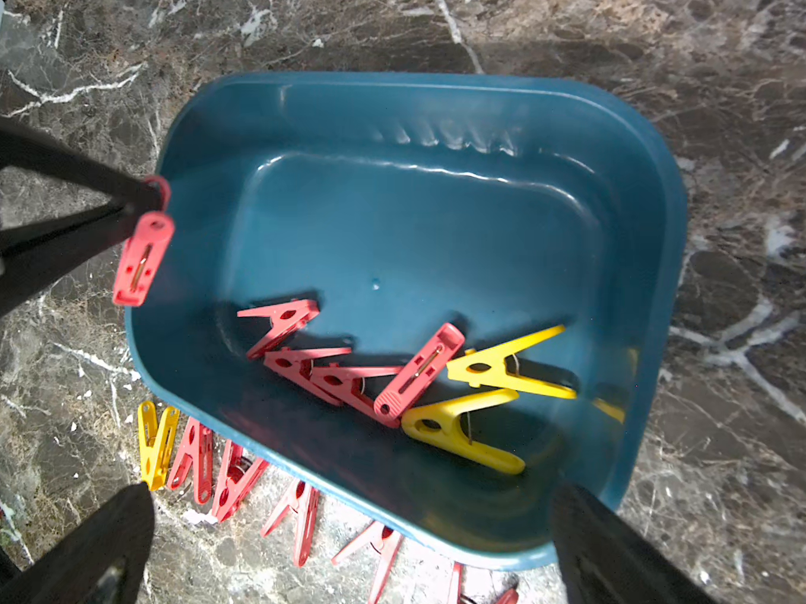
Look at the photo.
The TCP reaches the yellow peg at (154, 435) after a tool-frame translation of 6 inches to the left, 6 inches down and 6 inches forward.
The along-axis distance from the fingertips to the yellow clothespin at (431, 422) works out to 3 inches.
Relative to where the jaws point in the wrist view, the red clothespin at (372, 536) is 5 inches down.
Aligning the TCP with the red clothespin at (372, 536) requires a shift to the right.
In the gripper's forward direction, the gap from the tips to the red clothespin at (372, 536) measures 3 inches.
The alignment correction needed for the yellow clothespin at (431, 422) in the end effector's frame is 2 inches to the right and 3 inches down.
